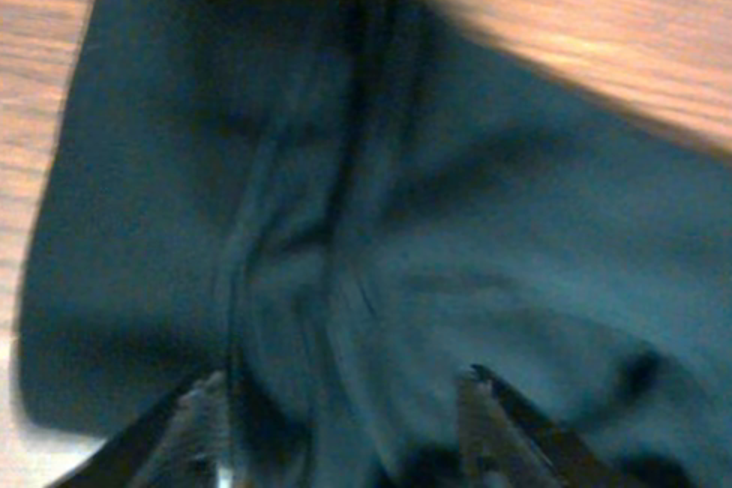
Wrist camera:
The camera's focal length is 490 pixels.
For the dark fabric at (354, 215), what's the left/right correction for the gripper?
right by 5 millimetres
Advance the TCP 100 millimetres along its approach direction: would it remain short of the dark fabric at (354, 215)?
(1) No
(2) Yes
(1)
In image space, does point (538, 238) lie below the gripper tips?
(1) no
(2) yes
(1)
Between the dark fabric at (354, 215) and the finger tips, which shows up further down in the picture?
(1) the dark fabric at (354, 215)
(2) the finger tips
(2)
